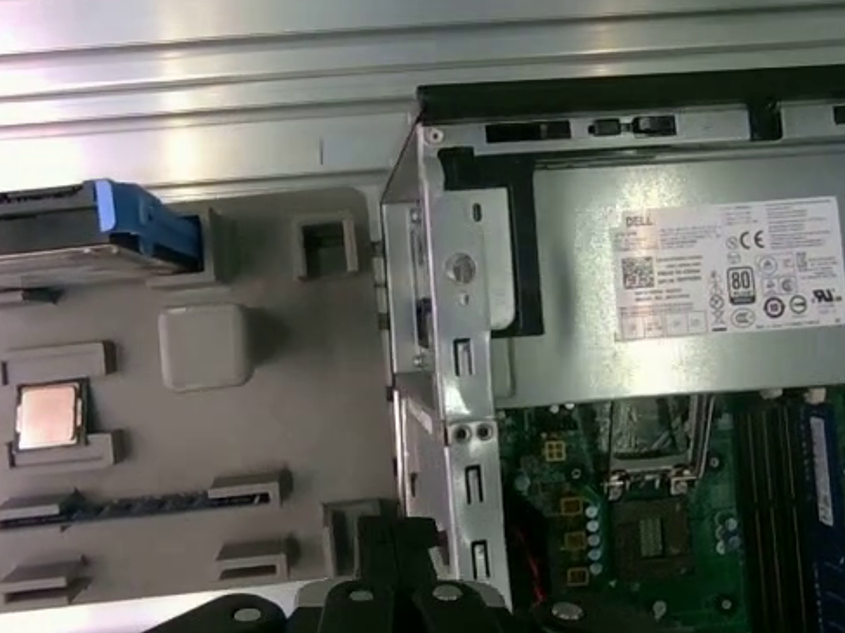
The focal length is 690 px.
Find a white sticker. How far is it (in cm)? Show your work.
Pixel: (727, 267)
Opposite edges: (615, 276), (842, 260)
Span in the image = sqrt((842 - 615)^2 + (276 - 260)^2) = 228 px
Real span: about 7.6 cm
Depth = focal length * real span / span in the image = 690 * 7.6 / 228 = 23.0 cm
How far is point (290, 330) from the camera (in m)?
0.371
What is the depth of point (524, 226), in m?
0.211
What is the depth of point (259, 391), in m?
0.368
